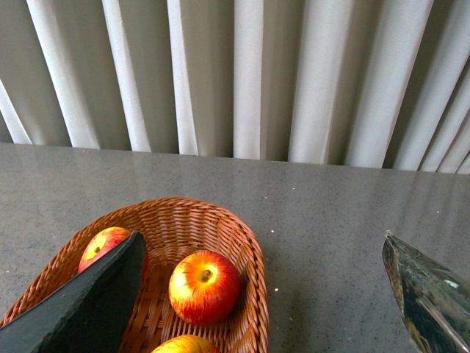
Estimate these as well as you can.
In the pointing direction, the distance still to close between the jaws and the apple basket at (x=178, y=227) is 9.9 inches.
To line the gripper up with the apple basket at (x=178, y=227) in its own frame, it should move 3.5 inches left and 7.8 inches down.
